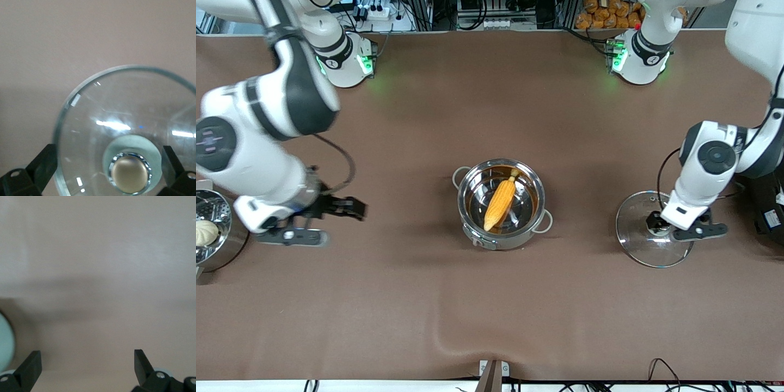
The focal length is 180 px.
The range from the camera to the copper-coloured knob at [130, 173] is 17.9 cm.
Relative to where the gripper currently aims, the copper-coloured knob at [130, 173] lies 2.0 cm to the right and 2.6 cm down.
